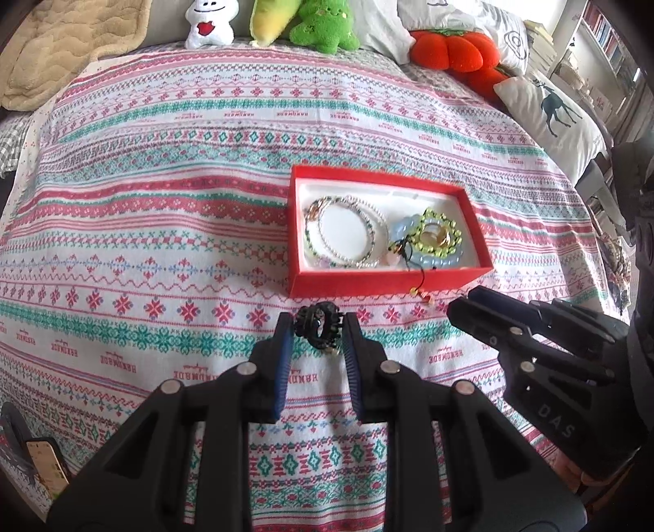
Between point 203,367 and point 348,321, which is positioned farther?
point 203,367

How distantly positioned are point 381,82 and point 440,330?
396mm

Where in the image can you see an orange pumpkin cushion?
[454, 53]

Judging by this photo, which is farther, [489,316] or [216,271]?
[216,271]

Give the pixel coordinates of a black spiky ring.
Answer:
(318, 325)

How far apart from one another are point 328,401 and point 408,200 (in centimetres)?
19.2

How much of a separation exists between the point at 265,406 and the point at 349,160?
0.836ft

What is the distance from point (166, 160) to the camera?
0.716 ft

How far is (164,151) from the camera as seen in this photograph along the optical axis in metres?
0.218

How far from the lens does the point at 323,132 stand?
0.921 feet

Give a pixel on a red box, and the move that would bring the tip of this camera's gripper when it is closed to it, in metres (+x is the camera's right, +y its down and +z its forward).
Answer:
(298,228), offset (-0.013, -0.056, 0.054)

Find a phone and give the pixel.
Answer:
(44, 467)

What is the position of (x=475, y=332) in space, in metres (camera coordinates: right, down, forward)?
(0.087, 0.041, 0.113)

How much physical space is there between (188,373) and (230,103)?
329 millimetres

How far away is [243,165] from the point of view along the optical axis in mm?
234

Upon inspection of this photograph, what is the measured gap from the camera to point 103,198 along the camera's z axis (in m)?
0.192

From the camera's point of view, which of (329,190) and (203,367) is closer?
(203,367)

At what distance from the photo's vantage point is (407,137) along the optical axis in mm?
328

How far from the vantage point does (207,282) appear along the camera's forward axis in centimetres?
18.1

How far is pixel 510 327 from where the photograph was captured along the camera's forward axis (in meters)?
0.097

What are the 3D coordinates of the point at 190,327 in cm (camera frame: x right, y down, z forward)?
(-9.4, 5.2, 16.6)
